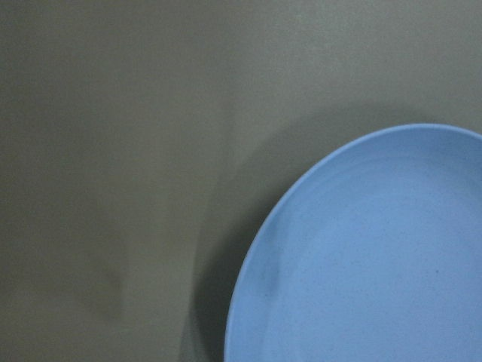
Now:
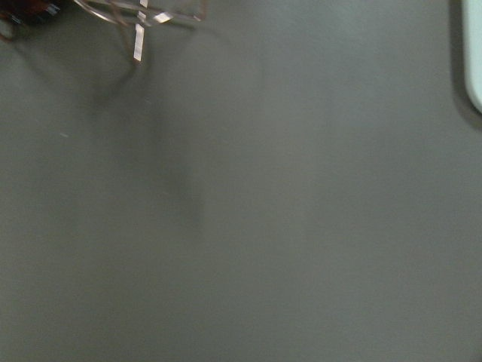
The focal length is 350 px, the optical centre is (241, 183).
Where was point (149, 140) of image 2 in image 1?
out of view
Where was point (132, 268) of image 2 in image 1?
out of view
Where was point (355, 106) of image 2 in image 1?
out of view
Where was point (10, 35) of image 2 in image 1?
out of view
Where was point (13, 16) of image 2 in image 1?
out of view
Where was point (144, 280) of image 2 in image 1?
out of view
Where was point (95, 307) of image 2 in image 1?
out of view
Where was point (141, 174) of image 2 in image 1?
out of view
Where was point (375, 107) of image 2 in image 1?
out of view
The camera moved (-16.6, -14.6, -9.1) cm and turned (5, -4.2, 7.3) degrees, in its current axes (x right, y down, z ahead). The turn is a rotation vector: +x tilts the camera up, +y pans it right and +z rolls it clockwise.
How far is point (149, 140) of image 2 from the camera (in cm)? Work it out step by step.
In image 1: out of view, so can't triangulate
Depth by eye ≈ 25.9 cm
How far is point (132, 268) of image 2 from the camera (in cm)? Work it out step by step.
In image 1: out of view, so can't triangulate
Depth by eye ≈ 24.8 cm
